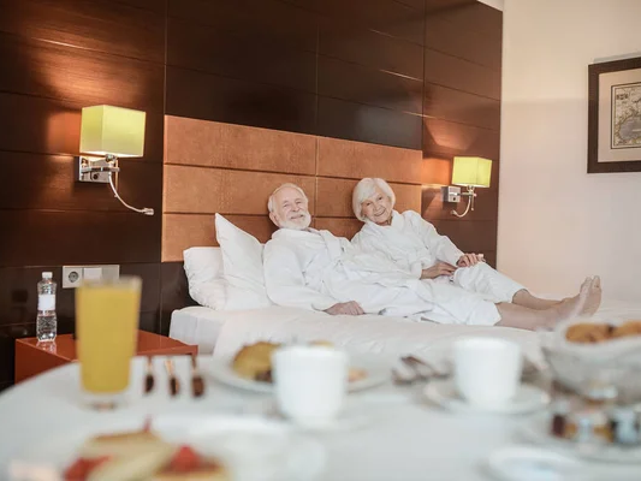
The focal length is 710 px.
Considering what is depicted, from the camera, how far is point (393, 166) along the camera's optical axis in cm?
456

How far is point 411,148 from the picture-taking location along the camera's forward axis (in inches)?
186

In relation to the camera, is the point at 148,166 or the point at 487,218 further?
the point at 487,218

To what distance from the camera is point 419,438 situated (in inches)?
33.1

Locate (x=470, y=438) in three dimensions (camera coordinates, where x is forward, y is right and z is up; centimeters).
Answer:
(84, 18, -24)

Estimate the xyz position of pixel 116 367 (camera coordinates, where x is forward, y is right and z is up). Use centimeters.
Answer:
(91, -26, -16)

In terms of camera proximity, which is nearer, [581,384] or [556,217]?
[581,384]

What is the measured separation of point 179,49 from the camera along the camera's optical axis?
3409 millimetres

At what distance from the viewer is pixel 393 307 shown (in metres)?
3.18

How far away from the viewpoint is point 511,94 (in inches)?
213

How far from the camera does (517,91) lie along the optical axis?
538 centimetres

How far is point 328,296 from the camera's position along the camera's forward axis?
132 inches

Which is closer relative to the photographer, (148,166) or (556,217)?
(148,166)

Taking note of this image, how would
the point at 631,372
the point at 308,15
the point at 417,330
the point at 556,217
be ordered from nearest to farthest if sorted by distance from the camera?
the point at 631,372
the point at 417,330
the point at 308,15
the point at 556,217

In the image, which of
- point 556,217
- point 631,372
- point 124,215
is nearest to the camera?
point 631,372

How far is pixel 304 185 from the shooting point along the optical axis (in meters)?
3.96

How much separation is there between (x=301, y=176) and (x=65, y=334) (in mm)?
1557

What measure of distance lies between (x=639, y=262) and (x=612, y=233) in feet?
0.88

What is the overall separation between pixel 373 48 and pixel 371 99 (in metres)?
0.32

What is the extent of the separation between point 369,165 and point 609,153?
1.75 meters

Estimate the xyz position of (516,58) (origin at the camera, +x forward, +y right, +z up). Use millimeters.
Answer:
(5384, 1499, 1394)

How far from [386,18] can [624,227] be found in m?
2.13

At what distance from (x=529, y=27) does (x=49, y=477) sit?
5.31 m
